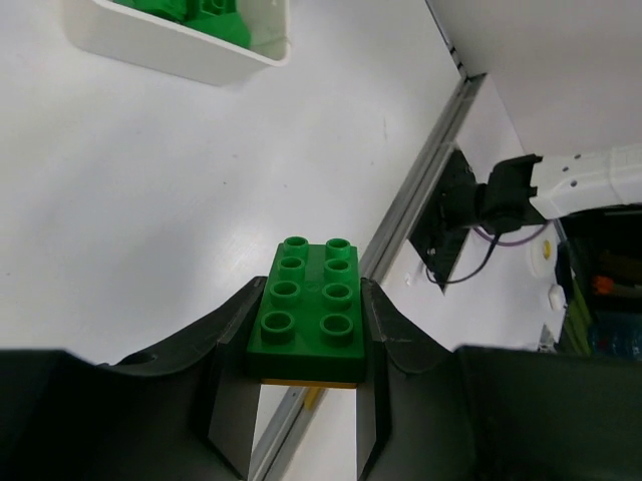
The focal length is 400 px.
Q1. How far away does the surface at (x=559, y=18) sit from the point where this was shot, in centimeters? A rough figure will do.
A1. Around 58 cm

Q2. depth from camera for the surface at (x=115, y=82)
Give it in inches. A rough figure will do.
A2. Around 12 in

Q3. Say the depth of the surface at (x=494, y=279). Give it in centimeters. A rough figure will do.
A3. Around 71 cm

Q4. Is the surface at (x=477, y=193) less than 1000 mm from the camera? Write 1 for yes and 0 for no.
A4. 1

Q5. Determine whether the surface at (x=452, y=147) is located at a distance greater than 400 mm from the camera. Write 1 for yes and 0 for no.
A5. 1

